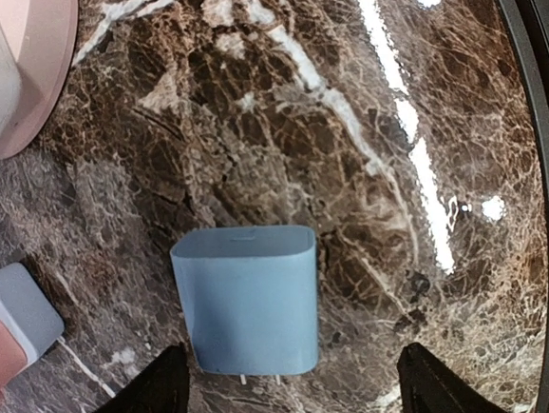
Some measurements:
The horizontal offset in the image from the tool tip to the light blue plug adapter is 14 millimeters left.
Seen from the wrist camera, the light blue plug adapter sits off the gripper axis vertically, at 26 millimeters up.
